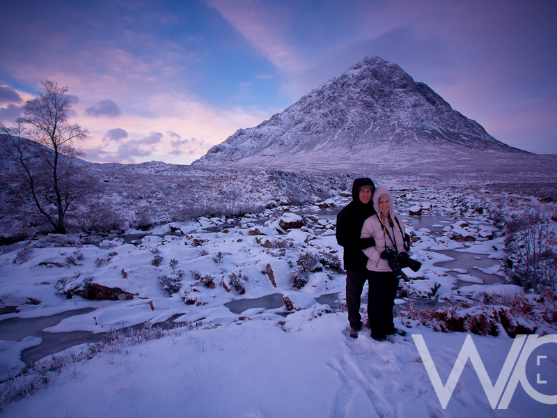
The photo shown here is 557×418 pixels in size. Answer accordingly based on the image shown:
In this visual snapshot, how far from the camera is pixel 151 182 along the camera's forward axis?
77.3 feet

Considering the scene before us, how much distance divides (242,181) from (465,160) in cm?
6191

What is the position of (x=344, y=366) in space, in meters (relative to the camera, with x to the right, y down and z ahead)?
(0.72, 1.74, 2.61)

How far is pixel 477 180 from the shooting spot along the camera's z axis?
1304 inches

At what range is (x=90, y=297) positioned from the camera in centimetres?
568

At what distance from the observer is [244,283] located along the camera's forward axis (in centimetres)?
634

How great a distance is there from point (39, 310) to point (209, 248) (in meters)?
4.47

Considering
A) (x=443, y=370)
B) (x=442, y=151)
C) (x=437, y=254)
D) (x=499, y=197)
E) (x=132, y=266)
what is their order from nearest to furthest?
(x=443, y=370)
(x=132, y=266)
(x=437, y=254)
(x=499, y=197)
(x=442, y=151)

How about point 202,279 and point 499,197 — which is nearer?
point 202,279

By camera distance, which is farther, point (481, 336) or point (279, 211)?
point (279, 211)

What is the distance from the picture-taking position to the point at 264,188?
23.0 m

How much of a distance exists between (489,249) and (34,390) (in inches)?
450

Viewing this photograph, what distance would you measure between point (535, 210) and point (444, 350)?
11.9m

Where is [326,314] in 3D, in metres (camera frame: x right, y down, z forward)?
(0.82, 1.80, 4.05)

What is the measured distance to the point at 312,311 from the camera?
438cm

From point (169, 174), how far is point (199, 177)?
4.38m

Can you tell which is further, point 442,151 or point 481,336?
point 442,151

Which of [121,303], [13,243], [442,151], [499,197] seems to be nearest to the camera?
[121,303]

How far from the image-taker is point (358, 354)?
2806 mm

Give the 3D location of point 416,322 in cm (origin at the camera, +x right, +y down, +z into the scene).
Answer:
(202, 168, 351)

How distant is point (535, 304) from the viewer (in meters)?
3.25

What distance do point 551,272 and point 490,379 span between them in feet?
17.1

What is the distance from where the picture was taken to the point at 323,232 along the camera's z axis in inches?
458
